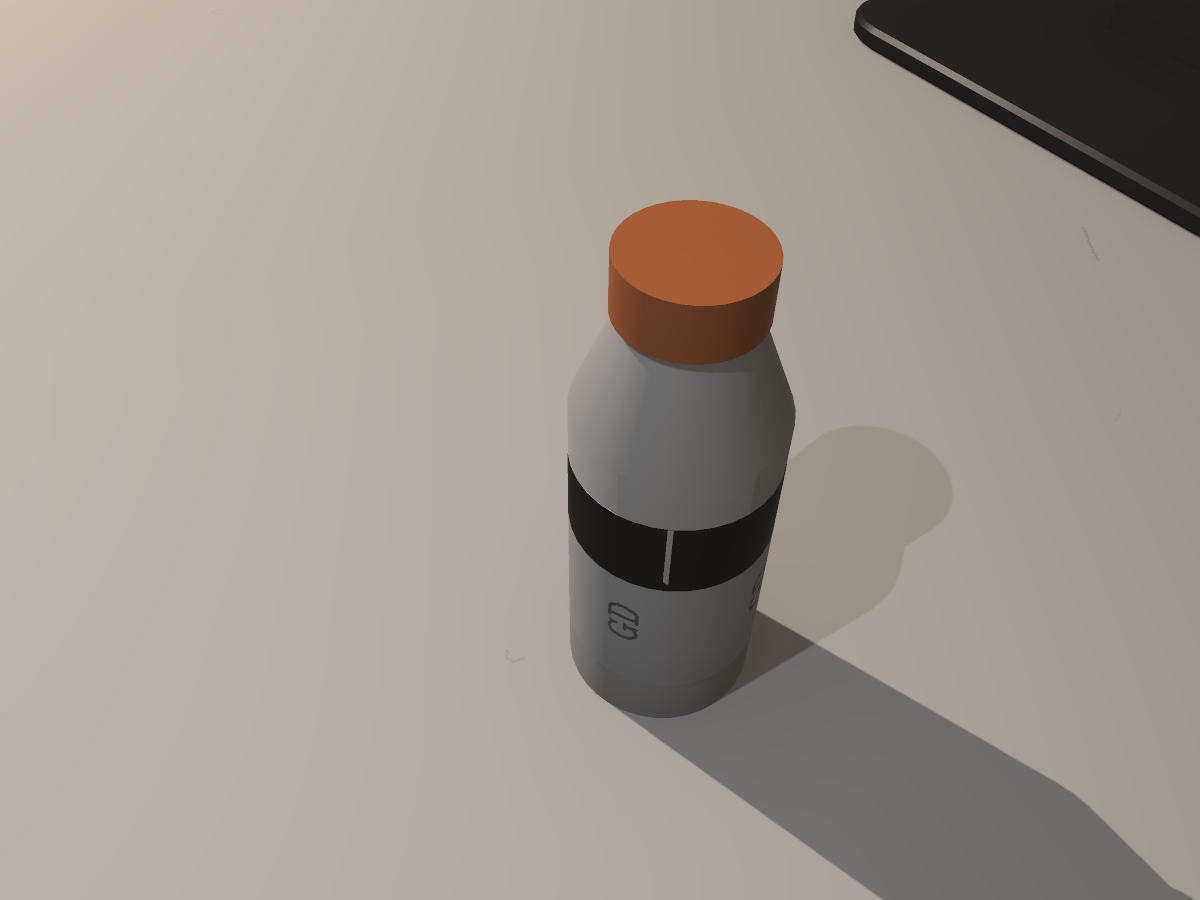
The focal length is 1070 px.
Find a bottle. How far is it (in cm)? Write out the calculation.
Position in the image: (676, 458)
Endpoints: (568, 459), (787, 459)
Span in the image = 787 - 568 = 219 px
Actual span ~ 4.2 cm
Distance = focal length * actual span / span in the image = 1070 * 4.2 / 219 = 20.5 cm
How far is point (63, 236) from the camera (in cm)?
38.6
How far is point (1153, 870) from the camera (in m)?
0.235
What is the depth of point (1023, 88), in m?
0.448
